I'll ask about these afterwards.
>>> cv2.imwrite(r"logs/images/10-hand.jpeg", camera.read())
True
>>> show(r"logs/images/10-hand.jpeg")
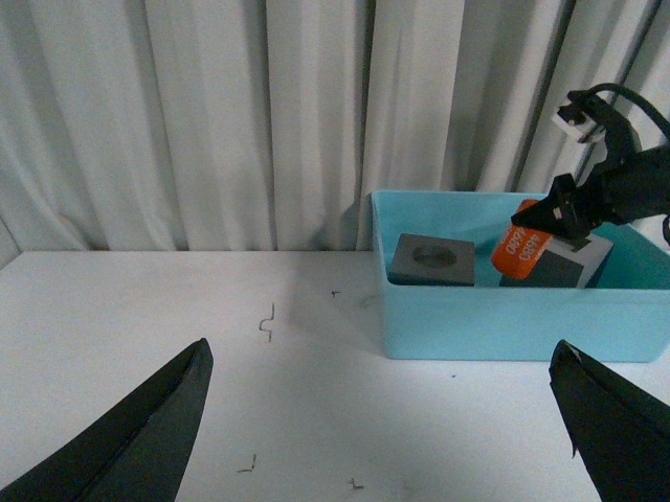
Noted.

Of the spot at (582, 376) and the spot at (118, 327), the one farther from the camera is the spot at (118, 327).
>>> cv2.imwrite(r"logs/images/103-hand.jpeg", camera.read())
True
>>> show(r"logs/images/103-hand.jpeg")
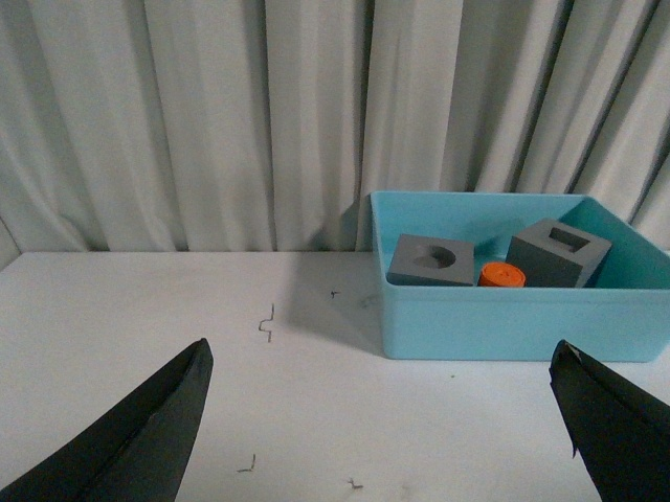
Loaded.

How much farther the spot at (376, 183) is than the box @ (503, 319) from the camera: 16.2 centimetres.
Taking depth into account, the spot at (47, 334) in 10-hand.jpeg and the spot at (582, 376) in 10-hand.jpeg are 55.9 centimetres apart.
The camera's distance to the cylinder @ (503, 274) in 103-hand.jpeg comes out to 47.3 centimetres.
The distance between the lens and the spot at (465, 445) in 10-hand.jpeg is 36.9 centimetres.
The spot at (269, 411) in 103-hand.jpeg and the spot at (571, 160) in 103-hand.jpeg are 51.4 centimetres apart.
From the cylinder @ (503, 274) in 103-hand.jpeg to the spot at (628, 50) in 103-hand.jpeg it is 32.1 centimetres.
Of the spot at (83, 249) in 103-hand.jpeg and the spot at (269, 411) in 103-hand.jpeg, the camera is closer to the spot at (269, 411) in 103-hand.jpeg.
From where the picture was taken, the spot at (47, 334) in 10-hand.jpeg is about 48.4 centimetres away.
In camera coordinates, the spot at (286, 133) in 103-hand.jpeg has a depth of 53.0 centimetres.
